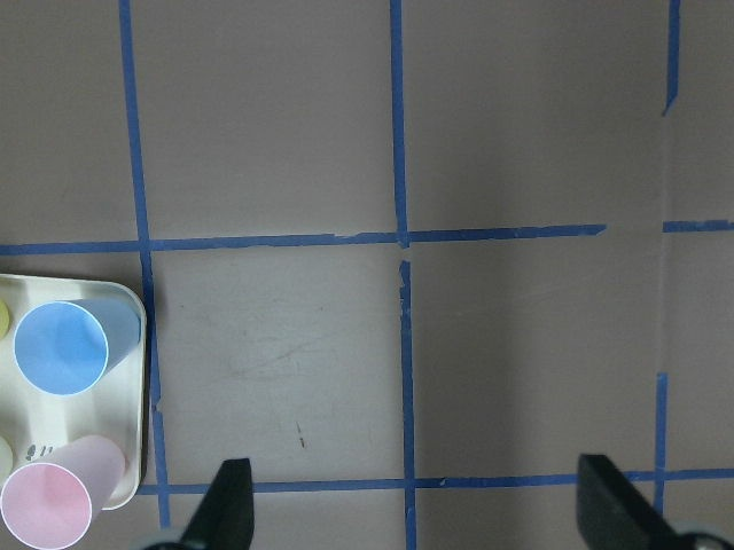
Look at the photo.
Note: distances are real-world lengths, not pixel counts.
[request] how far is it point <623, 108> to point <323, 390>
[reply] About 375mm, straight-line.
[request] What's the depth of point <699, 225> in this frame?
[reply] It's roughly 486mm from the lens.
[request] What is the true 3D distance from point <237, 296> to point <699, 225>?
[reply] roughly 430mm
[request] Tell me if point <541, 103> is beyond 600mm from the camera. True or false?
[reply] False
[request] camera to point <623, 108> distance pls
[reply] That's 475mm.
